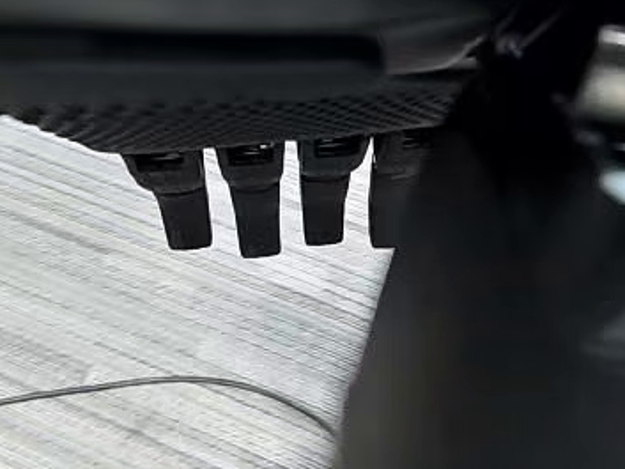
Q1. Is the spot at pixel (239, 349) nearer to the point the photo was taken from than the spot at pixel (592, 423)?
A1. No.

Q2. i need the depth for the spot at pixel (285, 317)
In millimetres, please. Tell me briefly.
A2. Close to 696mm.

Q3. Of the two, the spot at pixel (450, 303) and the spot at pixel (245, 215), which one is farther back? Tell me briefly.
A3. The spot at pixel (245, 215) is the farther one.

Q4. Can you estimate how far the spot at pixel (183, 402) is from the spot at pixel (519, 282)? In millimetres, please. Tell me briefly.
A4. Estimated: 663mm.

